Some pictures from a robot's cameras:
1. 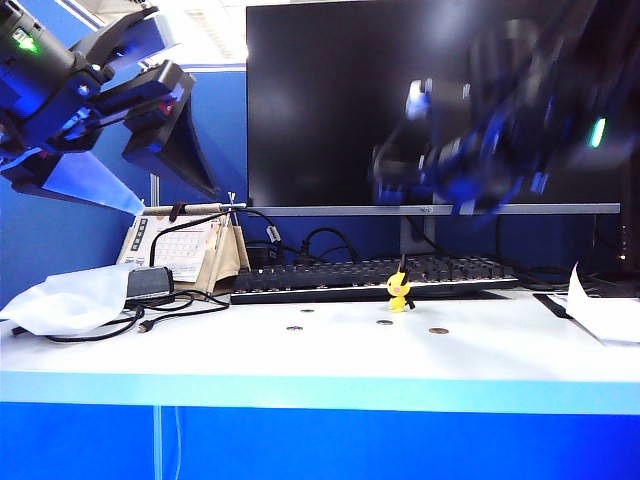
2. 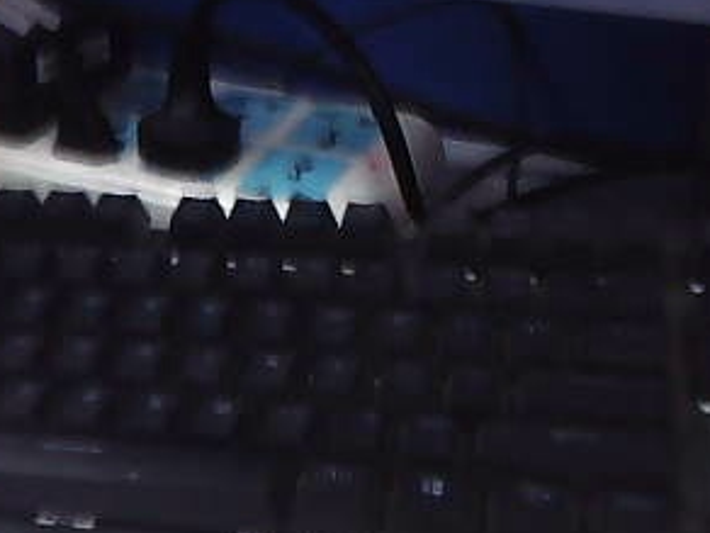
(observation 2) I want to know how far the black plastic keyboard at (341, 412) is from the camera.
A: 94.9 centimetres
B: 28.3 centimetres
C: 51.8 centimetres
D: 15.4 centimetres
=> B
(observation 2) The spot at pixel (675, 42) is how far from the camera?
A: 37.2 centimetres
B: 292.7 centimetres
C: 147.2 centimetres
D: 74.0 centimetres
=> A
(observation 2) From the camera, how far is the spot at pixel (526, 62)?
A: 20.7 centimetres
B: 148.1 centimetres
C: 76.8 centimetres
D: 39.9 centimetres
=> D
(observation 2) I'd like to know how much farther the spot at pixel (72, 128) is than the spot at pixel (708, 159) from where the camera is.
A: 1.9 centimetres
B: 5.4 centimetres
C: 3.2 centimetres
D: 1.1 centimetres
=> B
